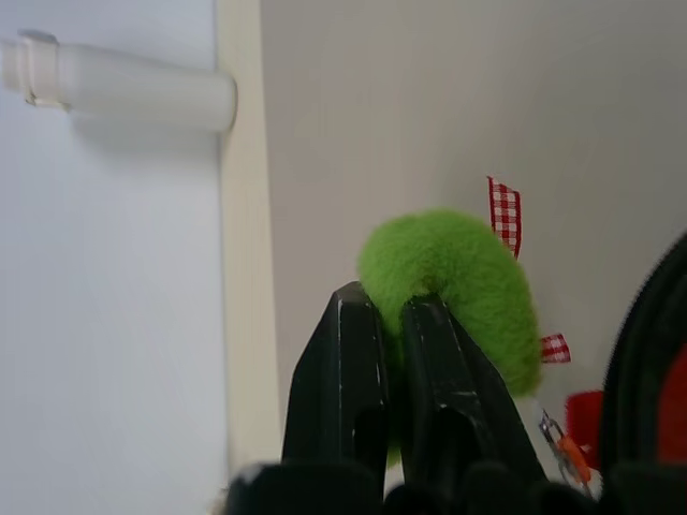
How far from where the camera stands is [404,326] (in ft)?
0.253

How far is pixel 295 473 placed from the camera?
53 mm

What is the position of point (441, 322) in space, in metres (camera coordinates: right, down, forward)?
(0.017, 0.011, 0.075)

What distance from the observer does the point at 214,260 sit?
0.656m

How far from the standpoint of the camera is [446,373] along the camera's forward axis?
2.58 inches

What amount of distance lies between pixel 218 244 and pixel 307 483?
0.628 meters

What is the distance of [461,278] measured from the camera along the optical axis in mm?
91

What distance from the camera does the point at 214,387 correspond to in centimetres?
65.9

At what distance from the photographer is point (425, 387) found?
2.51 inches

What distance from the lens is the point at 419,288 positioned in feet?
0.279

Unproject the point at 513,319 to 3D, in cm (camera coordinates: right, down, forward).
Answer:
(3.6, 1.2, 9.1)

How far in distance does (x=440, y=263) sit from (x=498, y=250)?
17 mm

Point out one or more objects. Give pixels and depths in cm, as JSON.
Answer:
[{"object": "green pom-pom", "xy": [463, 275], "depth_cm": 9.1}]

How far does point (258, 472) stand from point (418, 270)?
5.0 cm
